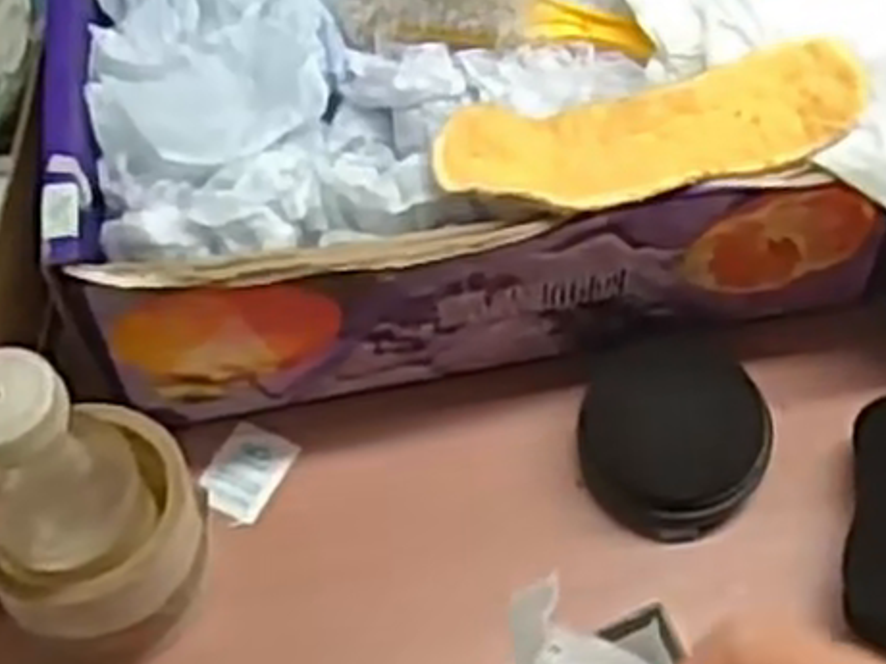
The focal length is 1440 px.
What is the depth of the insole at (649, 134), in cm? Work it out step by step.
Edge pixels: (435, 178), (869, 91)
Real size ≈ 20.4 cm
Apparent size = sqrt((869 - 435)^2 + (178 - 91)^2) = 443 px
Distance = focal length * real size / apparent size = 1440 * 20.4 / 443 = 66.3 cm
